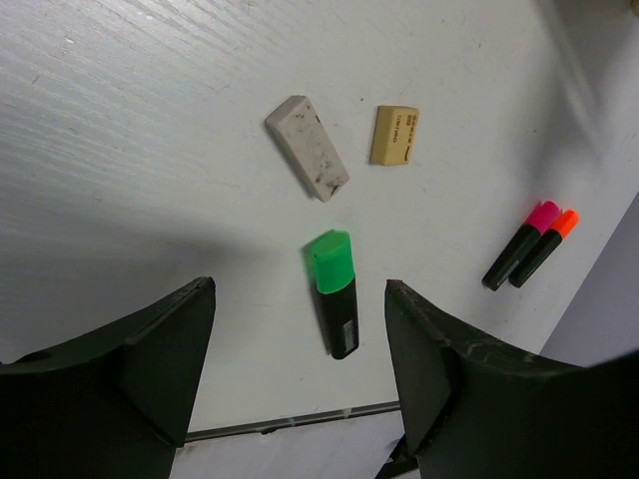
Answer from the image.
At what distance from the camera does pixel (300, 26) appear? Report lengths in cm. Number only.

17.2

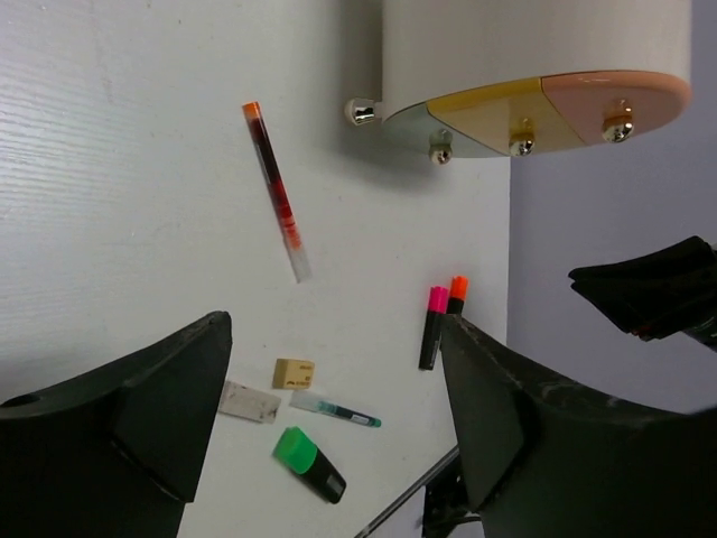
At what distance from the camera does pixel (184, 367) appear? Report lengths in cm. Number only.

10.9

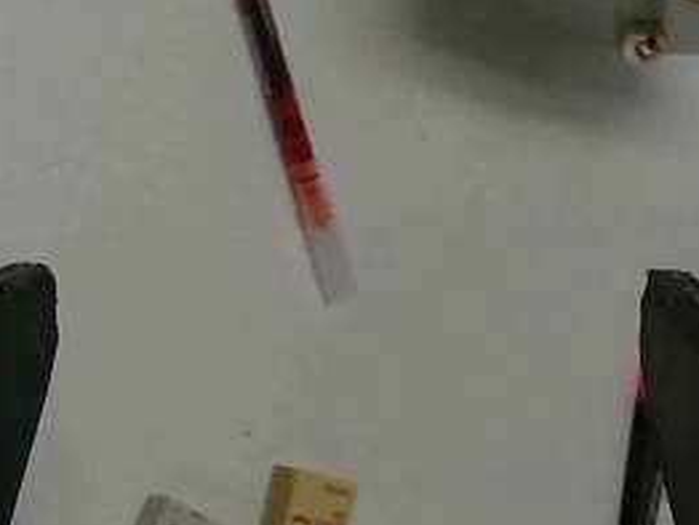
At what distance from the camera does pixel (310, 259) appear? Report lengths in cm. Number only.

40.2

